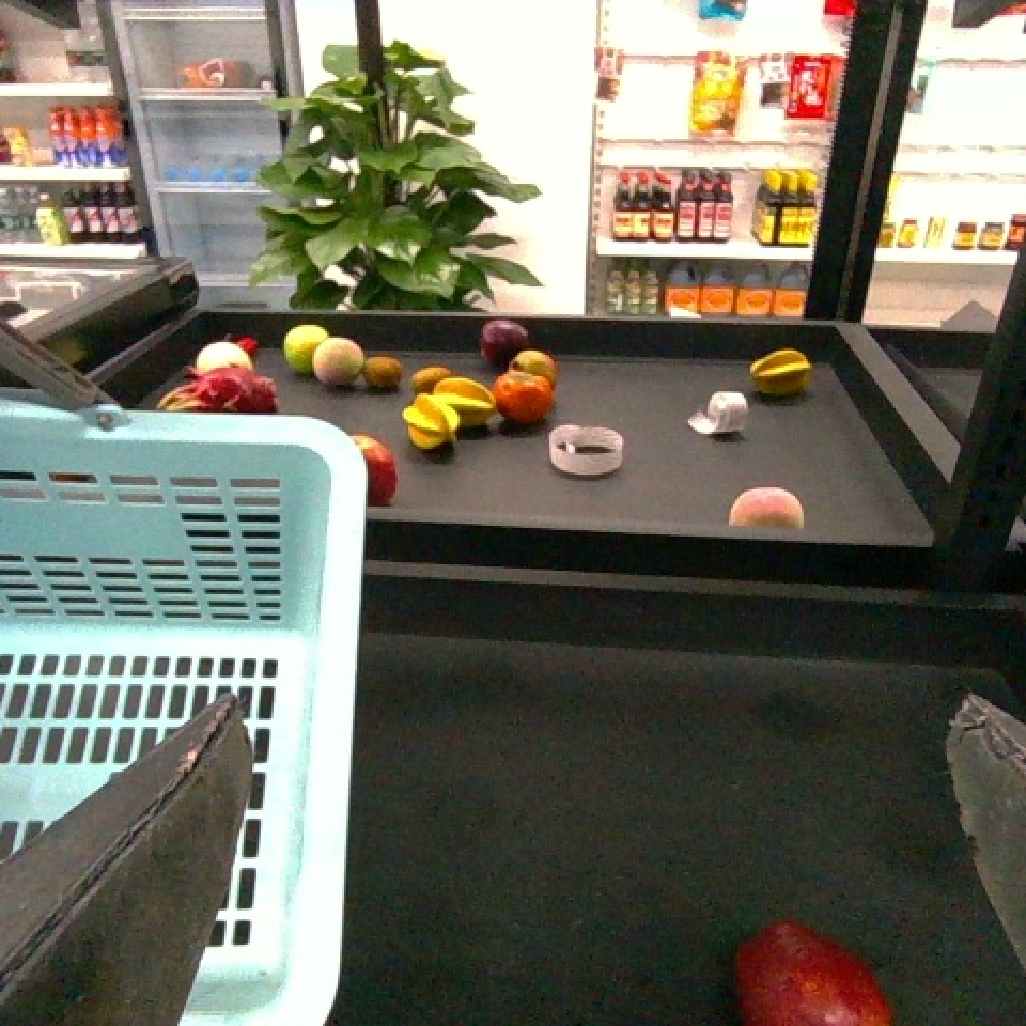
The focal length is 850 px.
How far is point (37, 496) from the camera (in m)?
0.443
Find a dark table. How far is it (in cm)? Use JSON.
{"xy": [678, 858], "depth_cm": 60.3}
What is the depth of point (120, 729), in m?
0.504
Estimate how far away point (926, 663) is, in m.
0.772
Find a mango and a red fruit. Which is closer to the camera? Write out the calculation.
Mango: at (469, 396), depth ≈ 122.7 cm
Red fruit: at (809, 977), depth ≈ 46.4 cm
Depths: 46.4 < 122.7
Closer to the camera: red fruit
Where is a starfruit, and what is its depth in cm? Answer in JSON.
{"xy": [432, 424], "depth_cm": 115.8}
